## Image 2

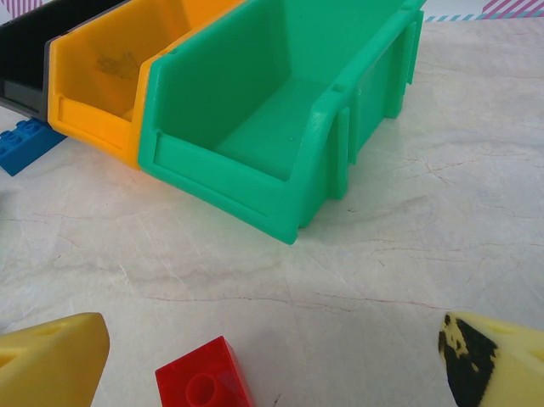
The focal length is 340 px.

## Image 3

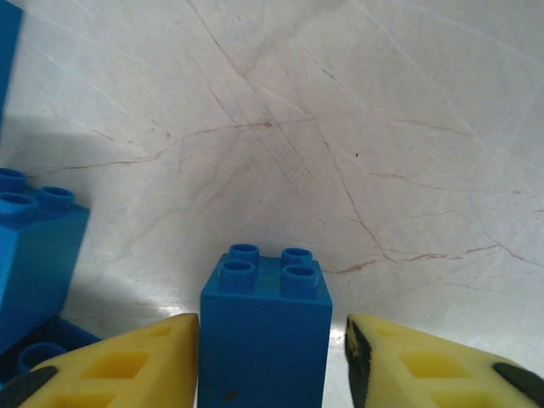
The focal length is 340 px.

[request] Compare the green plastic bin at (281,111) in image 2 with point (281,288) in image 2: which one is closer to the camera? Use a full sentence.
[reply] Of the green plastic bin at (281,111) in image 2 and point (281,288) in image 2, the shallower in depth is point (281,288) in image 2.
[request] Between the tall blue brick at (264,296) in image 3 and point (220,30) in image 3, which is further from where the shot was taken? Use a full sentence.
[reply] For point (220,30) in image 3 versus the tall blue brick at (264,296) in image 3, the deeper object is point (220,30) in image 3.
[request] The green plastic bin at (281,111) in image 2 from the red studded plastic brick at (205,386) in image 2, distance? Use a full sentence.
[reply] Measured in 3D, the distance from the green plastic bin at (281,111) in image 2 to the red studded plastic brick at (205,386) in image 2 is 211 mm.
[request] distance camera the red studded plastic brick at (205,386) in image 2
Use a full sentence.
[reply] Measured from the camera, the red studded plastic brick at (205,386) in image 2 is 136 mm away.
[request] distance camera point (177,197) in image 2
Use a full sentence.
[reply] Measured from the camera, point (177,197) in image 2 is 239 mm away.
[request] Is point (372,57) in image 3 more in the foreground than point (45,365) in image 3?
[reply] No
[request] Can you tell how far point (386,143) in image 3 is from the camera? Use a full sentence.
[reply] From the lens, point (386,143) in image 3 is about 102 mm away.
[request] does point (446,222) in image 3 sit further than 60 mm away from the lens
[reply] Yes
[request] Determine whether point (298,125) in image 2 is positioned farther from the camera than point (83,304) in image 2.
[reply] Yes
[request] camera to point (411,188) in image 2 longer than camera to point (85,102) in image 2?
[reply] No
